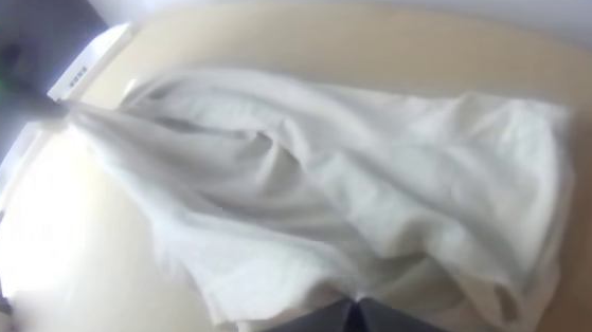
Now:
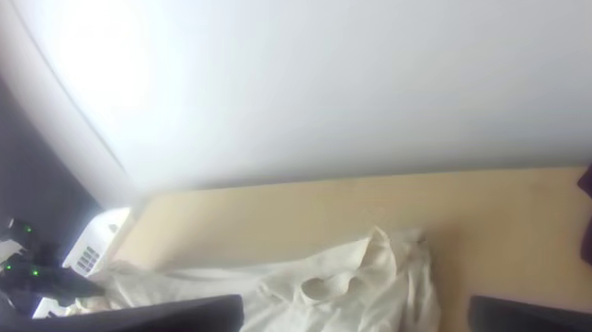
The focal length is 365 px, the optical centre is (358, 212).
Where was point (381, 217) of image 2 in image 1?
[419, 53]
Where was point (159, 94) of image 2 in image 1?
out of view
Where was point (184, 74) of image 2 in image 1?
out of view
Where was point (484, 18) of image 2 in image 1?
out of view
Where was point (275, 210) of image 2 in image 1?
[287, 27]
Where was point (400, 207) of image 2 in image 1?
[447, 48]
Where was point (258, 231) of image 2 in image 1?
[260, 47]
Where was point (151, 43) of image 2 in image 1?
out of view
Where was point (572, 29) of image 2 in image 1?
out of view
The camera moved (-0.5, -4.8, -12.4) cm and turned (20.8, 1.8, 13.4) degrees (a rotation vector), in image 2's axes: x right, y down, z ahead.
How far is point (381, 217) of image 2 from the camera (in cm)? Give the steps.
In image 1: (419, 53)
Lens distortion: too large to triangulate
Depth by eye ≈ 52.5 cm
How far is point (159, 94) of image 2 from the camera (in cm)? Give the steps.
In image 1: out of view, so can't triangulate
Depth by eye ≈ 77.6 cm
